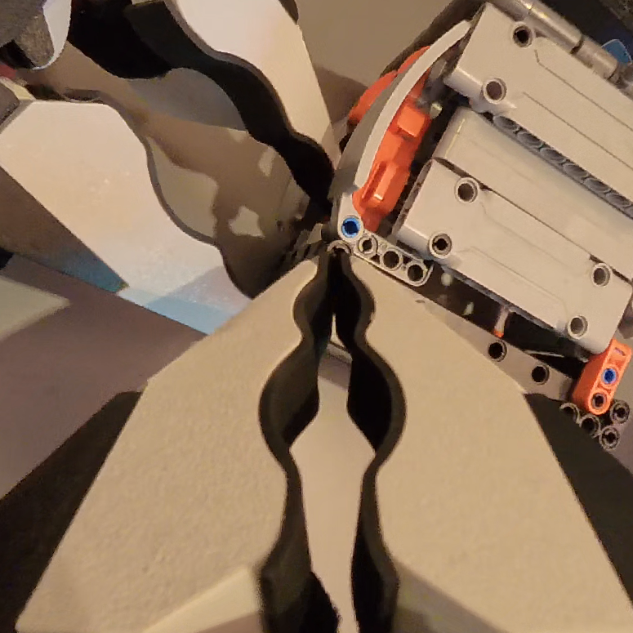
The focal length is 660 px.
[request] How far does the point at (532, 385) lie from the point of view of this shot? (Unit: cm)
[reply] 18.8 cm
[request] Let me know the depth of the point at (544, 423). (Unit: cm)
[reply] 8.9 cm
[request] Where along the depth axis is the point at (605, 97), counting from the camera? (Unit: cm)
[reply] 17.8 cm
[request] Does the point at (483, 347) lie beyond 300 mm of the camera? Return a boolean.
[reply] false
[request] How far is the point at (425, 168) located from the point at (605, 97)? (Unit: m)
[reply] 0.053 m
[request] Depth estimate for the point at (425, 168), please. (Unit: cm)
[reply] 17.5 cm
